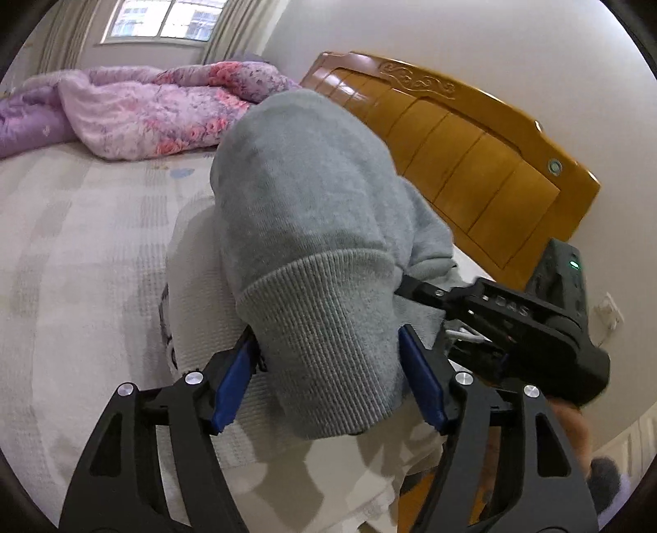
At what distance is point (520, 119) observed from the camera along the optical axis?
59.4cm

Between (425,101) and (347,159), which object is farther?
(425,101)

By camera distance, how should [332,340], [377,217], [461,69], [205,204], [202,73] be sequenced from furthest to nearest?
[461,69] > [202,73] > [205,204] > [377,217] > [332,340]

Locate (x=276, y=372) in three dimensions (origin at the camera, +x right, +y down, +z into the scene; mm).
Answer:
(-22, 46, 99)

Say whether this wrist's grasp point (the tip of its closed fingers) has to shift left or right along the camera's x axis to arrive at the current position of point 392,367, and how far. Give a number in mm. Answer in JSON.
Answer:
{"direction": "right", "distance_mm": 26}

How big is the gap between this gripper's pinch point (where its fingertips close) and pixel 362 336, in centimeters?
4.3

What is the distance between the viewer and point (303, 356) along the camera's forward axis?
0.299 ft

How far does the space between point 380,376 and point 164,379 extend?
0.775ft

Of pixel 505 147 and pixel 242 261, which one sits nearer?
pixel 242 261

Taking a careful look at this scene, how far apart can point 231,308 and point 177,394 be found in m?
0.08

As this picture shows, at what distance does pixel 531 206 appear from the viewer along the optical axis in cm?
59.8

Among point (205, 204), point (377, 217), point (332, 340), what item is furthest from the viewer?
point (205, 204)

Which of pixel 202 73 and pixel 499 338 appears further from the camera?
pixel 202 73

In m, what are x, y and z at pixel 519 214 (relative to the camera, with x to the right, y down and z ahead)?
(0.621, -0.164, 0.631)

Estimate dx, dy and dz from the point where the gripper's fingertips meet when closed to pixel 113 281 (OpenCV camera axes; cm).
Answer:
(-28.4, -1.2, 11.4)

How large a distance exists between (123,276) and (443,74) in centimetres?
127.8

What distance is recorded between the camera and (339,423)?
8.5 cm

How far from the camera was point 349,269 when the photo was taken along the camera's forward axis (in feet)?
0.31

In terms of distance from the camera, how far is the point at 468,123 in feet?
2.40

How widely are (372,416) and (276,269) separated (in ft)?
0.23

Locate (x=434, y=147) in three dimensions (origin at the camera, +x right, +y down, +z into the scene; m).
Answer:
(0.411, -0.451, 0.834)

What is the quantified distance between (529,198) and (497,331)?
2.536 ft

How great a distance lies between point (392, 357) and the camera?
9.4cm

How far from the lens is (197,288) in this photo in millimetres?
150

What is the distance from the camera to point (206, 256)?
15.8cm

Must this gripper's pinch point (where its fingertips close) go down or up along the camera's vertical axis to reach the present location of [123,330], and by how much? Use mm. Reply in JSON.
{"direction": "down", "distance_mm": 42}

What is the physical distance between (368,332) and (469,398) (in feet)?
0.15
